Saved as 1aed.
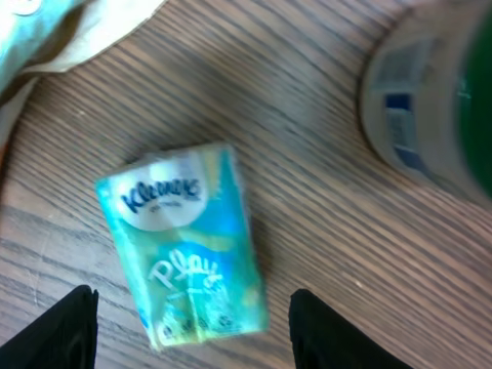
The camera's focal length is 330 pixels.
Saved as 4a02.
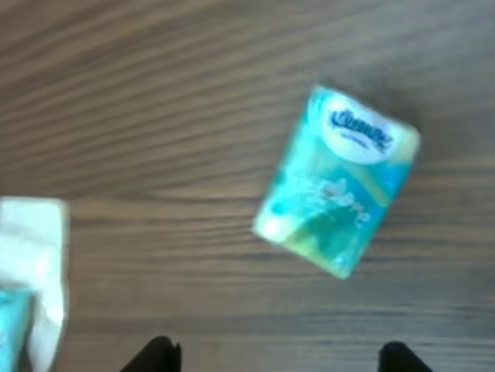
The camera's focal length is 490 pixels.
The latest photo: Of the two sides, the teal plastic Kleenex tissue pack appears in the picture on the right.
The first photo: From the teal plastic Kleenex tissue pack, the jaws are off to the right as seen in the photo.
